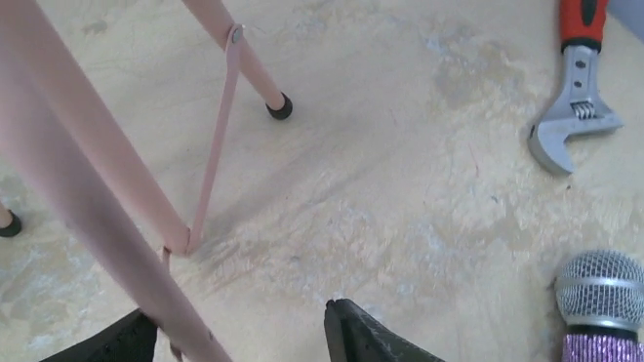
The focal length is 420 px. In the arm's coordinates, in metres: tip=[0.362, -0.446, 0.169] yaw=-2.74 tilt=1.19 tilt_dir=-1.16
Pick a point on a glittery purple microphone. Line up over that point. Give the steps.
Glittery purple microphone: at (603, 322)
Where the gripper would land: (265, 351)
Gap right in the image ≈ 0.208 m
Gap up in the image ≈ 0.013 m
Image right, in the arm's axes = (cos(yaw), sin(yaw)) = (cos(-2.74), sin(-2.74)) = (-0.920, -0.391)
Image up, in the arm's axes = (-sin(yaw), cos(yaw)) = (0.391, -0.920)
Move = gap right × image right + gap up × image up = 0.208 × (-0.920, -0.391) + 0.013 × (0.391, -0.920) = (-0.186, -0.093) m
New position = tip + move = (0.362, -0.446) + (-0.186, -0.093) = (0.176, -0.539) m
Length of the move = √((-0.186)² + (-0.093)²) = 0.208 m
Lined up before the move (within 0.02 m)? 0.208 ≥ 0.02, so no
